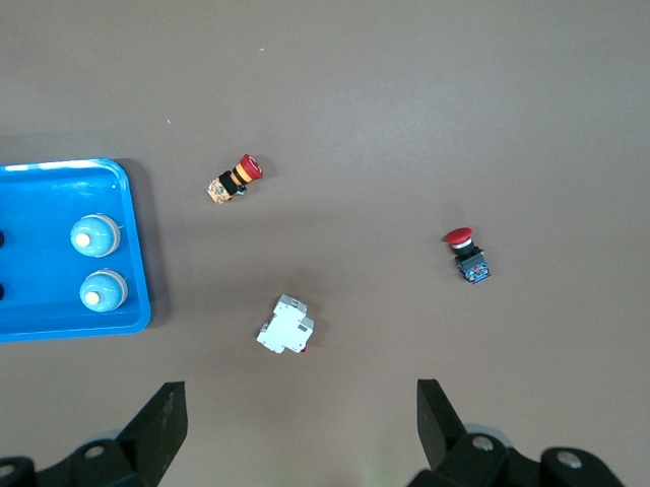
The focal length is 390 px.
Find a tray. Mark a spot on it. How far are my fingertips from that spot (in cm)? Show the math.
Where the fingertips would meet: pixel (301, 388), depth ≈ 16.4 cm
Tray: pixel (46, 197), depth ≈ 58.9 cm
Forward = object depth − fingertip depth = 58.9 − 16.4 = 42.5 cm
Right of the fingertips ≈ -41.5 cm
Down from the fingertips ≈ -13.2 cm
Straight-line distance = √(forward² + right² + down²) = √(42.5² + (-41.5)² + (-13.2)²) = 60.9 cm
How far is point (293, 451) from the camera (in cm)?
67.2
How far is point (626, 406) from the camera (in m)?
0.64
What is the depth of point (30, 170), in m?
0.56
